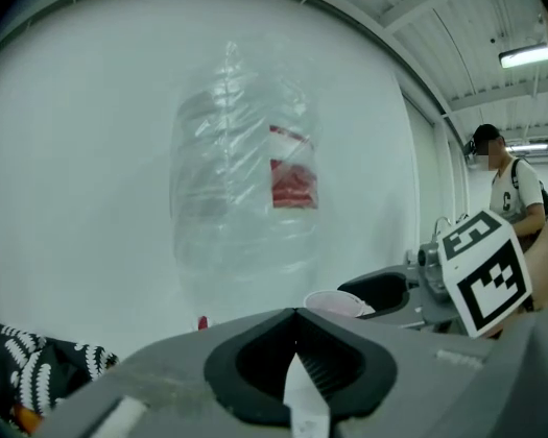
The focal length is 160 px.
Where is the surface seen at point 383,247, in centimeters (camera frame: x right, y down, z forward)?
(63.9, 16.5, 78.7)

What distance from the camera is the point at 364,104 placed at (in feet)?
2.468

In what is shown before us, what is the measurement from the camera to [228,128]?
16.6cm

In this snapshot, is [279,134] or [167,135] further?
[167,135]

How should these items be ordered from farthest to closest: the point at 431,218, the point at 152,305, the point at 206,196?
the point at 431,218
the point at 152,305
the point at 206,196

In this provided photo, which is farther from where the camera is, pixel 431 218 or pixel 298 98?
pixel 431 218

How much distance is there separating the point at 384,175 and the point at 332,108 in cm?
49.2

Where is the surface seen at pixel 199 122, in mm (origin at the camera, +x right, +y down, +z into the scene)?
(-90, -116, 166)

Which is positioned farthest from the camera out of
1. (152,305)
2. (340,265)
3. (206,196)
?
(340,265)

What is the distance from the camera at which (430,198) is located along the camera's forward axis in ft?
4.345

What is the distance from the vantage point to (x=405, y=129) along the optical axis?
961 mm

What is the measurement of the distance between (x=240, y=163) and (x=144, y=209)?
1.409ft

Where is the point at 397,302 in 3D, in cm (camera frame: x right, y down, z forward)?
(16.6, 11.4, 16.1)

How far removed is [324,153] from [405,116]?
121.1cm

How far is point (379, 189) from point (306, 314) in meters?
0.918

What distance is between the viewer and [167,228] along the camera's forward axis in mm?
432

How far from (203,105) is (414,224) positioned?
56.90 inches

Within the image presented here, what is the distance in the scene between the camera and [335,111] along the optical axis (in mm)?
657

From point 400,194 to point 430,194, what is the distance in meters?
1.085

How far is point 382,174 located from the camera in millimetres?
789

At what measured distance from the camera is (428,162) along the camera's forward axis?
1.391 meters

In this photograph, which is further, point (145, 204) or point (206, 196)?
point (145, 204)

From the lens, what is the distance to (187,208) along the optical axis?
0.599ft
